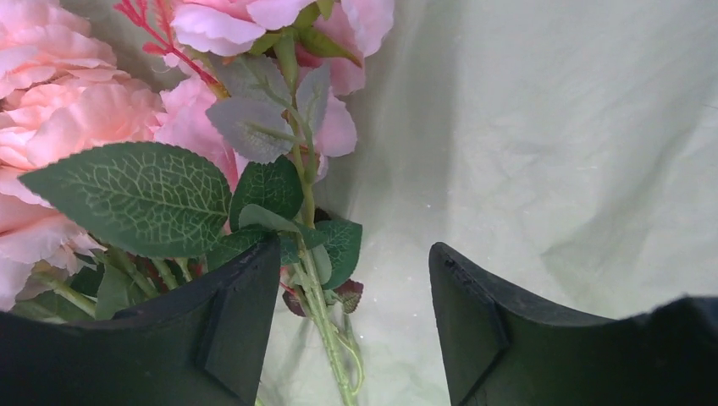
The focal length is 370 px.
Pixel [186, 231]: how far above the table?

6.2 cm

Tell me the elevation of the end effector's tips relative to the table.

3.1 cm

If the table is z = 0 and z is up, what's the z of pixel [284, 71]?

3.9 cm

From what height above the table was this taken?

16.5 cm

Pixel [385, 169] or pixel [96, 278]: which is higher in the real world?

pixel [96, 278]

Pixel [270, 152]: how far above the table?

4.8 cm

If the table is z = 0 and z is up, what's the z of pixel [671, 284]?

2.4 cm

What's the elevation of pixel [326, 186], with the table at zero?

0.0 cm

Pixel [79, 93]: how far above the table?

4.0 cm

